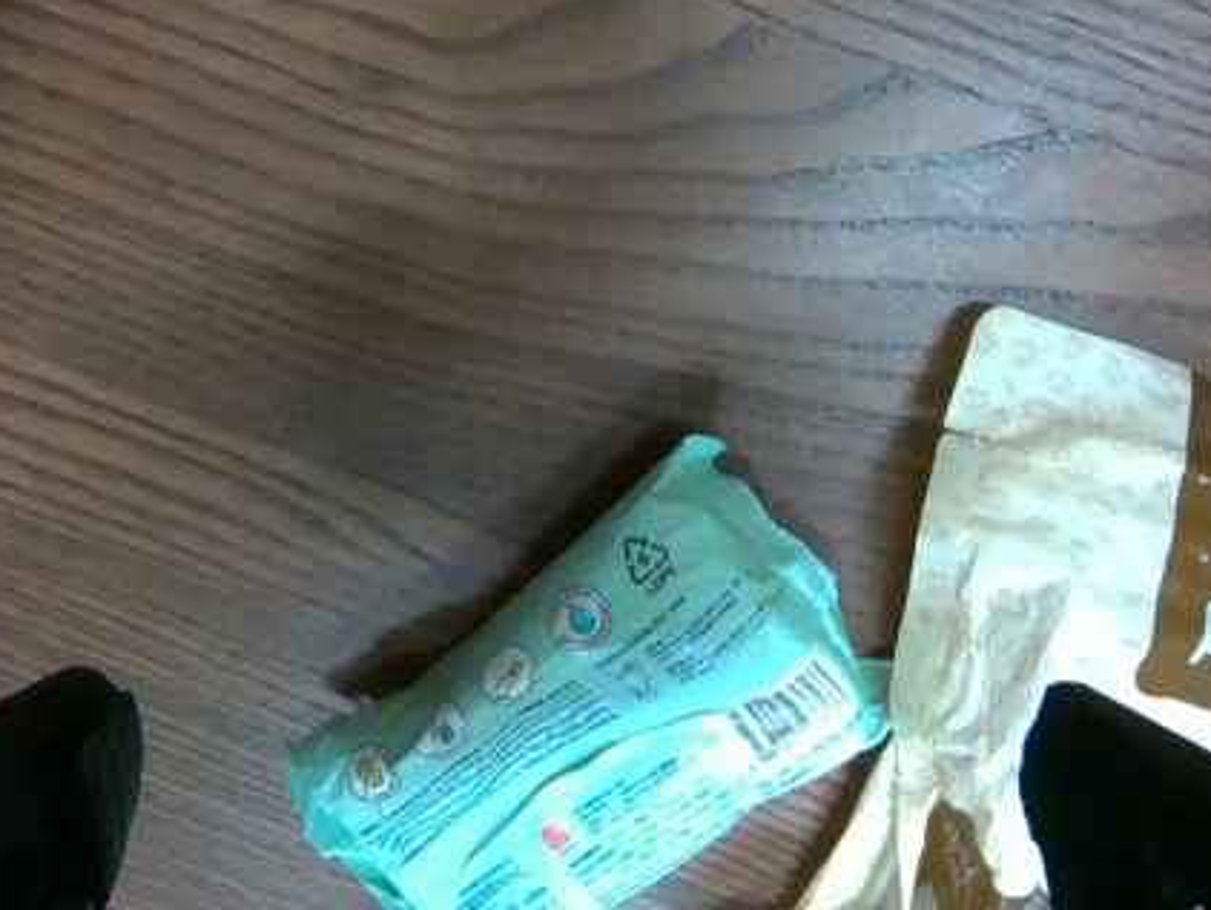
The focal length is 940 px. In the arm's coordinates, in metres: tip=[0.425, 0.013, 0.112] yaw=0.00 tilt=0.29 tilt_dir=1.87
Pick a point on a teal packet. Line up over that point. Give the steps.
Teal packet: pixel (658, 690)
Spot straight below the gripper: (611, 450)
Gap right in the image ≈ 0.012 m
Gap up in the image ≈ -0.045 m
Image right, in the arm's axes = (cos(yaw), sin(yaw)) = (cos(0.00), sin(0.00)) = (1.000, 0.000)
Image up, in the arm's axes = (-sin(yaw), cos(yaw)) = (0.000, 1.000)
Move = gap right × image right + gap up × image up = 0.012 × (1.000, 0.000) + (-0.045) × (0.000, 1.000) = (0.012, -0.045) m
Target = tip + move = (0.425, 0.013) + (0.012, -0.045) = (0.437, -0.032) m
Distance to move = √(0.012² + (-0.045)²) = 0.047 m
Lined up to begin with (within 0.02 m)? 0.047 ≥ 0.02, so no
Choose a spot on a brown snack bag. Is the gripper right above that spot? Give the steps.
Brown snack bag: pixel (1206, 555)
Spot straight below the gripper: (611, 450)
Gap right in the image ≈ 0.113 m
Gap up in the image ≈ -0.009 m
Image right, in the arm's axes = (cos(yaw), sin(yaw)) = (cos(0.00), sin(0.00)) = (1.000, 0.000)
Image up, in the arm's axes = (-sin(yaw), cos(yaw)) = (0.000, 1.000)
Move = gap right × image right + gap up × image up = 0.113 × (1.000, 0.000) + (-0.009) × (0.000, 1.000) = (0.113, -0.009) m
Target = tip + move = (0.425, 0.013) + (0.113, -0.009) = (0.538, 0.004) m
Distance to move = √(0.113² + (-0.009)²) = 0.113 m
Lined up (within 0.02 m)? 0.113 ≥ 0.02, so no
